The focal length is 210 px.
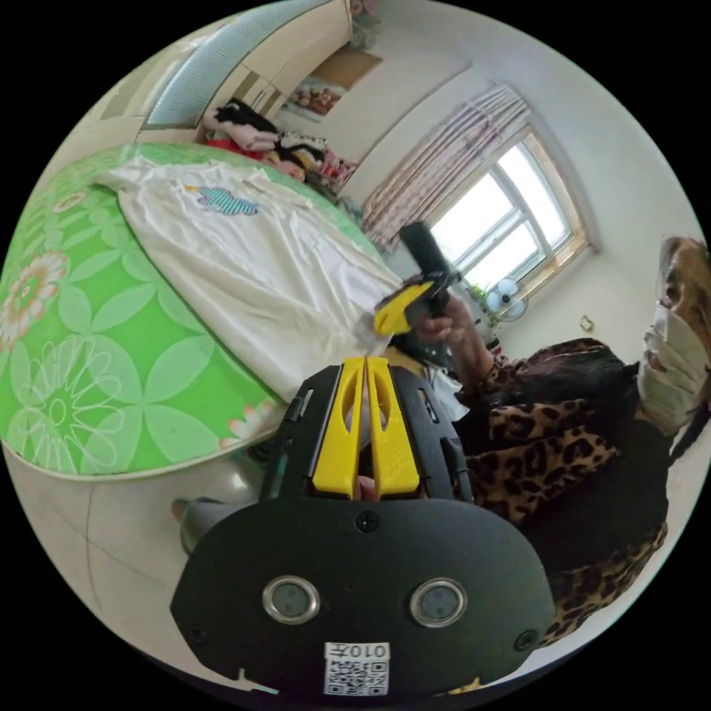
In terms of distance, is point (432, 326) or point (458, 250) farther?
point (458, 250)

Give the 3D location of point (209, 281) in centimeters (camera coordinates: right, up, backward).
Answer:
(-12.4, 6.8, -13.9)

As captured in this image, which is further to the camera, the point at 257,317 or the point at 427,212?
the point at 427,212

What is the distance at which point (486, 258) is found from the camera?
211.2cm

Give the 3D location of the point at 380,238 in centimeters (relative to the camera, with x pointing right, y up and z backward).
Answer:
(20.5, 115.2, -172.2)

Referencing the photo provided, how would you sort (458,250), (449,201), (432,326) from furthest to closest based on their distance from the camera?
(458,250) > (449,201) > (432,326)

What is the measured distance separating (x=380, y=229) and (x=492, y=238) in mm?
1534

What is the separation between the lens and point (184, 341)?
10.9 centimetres

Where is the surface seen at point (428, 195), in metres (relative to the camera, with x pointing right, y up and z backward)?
(0.617, 1.466, -1.407)

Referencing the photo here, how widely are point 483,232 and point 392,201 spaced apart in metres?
1.395

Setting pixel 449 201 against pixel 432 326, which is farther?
pixel 449 201

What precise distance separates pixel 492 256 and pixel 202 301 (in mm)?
2976

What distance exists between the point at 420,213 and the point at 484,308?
143.4 centimetres

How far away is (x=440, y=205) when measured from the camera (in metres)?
1.486

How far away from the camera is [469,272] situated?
7.443 feet

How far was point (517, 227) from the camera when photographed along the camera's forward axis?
173.5cm

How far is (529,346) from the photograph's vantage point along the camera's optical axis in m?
2.109

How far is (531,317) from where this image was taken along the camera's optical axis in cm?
216.4

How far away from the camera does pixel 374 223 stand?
157.8 centimetres

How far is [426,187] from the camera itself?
4.441ft

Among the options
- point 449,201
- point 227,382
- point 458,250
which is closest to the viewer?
point 227,382

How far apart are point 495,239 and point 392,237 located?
54.39 inches
